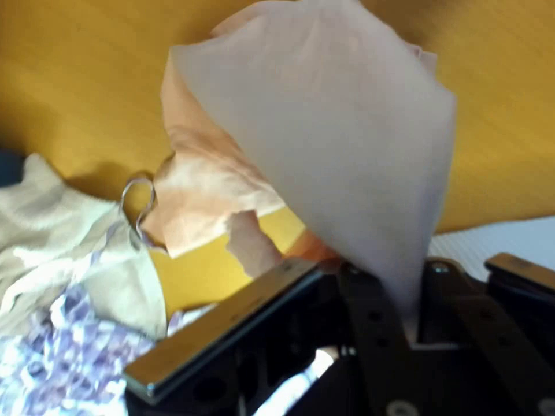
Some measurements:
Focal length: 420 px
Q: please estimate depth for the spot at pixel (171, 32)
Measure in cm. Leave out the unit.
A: 32.6
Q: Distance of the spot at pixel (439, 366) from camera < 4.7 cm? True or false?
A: false
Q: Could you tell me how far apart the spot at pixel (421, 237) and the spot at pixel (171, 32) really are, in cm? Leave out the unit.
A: 26.9
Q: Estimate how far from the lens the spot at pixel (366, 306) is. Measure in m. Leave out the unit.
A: 0.101
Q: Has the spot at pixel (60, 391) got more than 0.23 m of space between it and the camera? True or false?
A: true
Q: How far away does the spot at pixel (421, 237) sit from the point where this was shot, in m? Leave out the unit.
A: 0.135
